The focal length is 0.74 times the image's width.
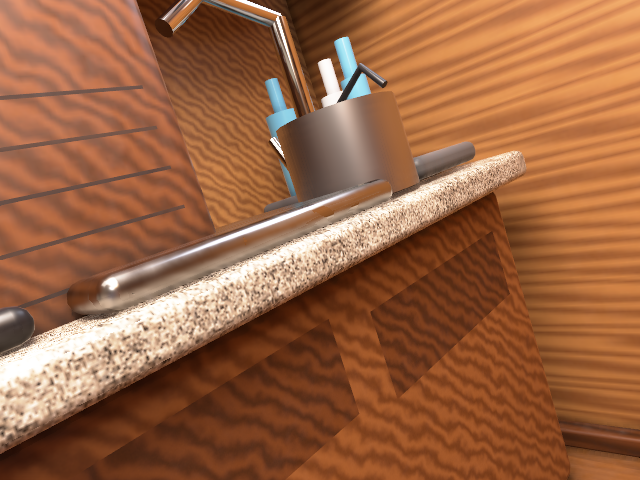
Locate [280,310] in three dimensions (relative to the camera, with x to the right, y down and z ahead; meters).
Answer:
(-0.059, 0.106, 0.719)

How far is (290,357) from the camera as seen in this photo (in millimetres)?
718

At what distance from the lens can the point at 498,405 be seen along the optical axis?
111.4 centimetres

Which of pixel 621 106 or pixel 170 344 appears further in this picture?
pixel 621 106

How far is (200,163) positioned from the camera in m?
1.409

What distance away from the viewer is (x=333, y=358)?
778 mm

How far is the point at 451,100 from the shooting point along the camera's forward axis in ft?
4.724

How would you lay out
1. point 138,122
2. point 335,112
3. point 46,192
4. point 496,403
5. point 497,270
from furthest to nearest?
point 497,270, point 496,403, point 335,112, point 138,122, point 46,192

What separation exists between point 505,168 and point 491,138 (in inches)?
11.71

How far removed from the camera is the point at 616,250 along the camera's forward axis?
4.129 ft

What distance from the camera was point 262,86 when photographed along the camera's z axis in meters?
1.615

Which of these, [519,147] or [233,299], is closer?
[233,299]

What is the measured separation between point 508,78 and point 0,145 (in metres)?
1.212

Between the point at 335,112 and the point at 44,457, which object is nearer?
the point at 44,457

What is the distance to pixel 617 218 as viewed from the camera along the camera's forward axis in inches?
48.62

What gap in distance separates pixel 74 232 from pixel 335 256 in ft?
1.136

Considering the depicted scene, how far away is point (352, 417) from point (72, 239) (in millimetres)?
503

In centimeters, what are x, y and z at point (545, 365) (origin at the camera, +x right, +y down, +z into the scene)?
(69.9, 38.9, 148.7)

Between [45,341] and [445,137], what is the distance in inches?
50.19

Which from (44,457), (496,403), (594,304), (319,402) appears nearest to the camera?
(44,457)

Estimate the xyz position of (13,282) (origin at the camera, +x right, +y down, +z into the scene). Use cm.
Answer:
(-35.1, 4.9, 54.9)

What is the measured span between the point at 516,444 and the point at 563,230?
586 millimetres

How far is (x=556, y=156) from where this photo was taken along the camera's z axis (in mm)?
1289
